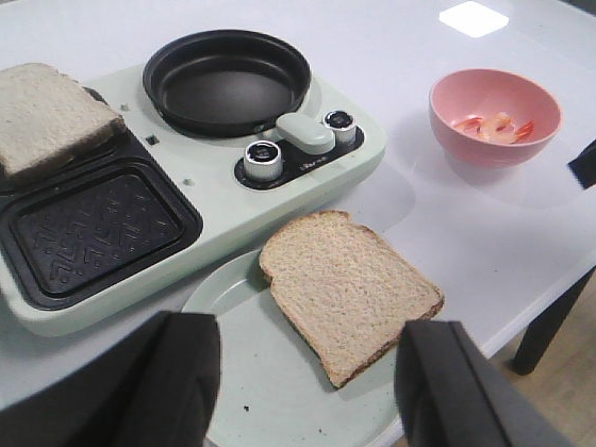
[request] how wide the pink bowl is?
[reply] 13.3cm
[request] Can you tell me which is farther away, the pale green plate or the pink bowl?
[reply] the pink bowl
